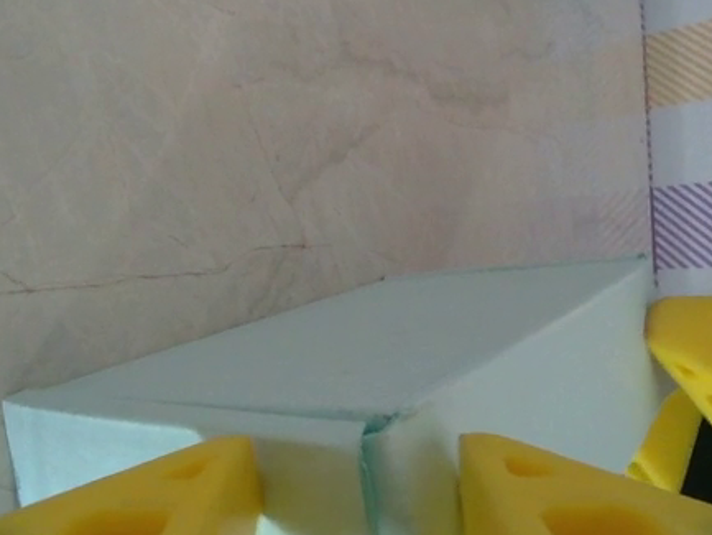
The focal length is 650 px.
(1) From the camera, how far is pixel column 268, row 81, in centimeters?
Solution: 21.4 cm.
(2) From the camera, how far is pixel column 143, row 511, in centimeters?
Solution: 7.1 cm.
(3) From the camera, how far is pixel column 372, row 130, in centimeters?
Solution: 26.0 cm.
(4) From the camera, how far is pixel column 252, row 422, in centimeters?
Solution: 10.0 cm.
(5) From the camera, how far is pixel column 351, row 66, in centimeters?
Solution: 25.1 cm.
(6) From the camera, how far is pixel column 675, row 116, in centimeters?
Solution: 68.1 cm.
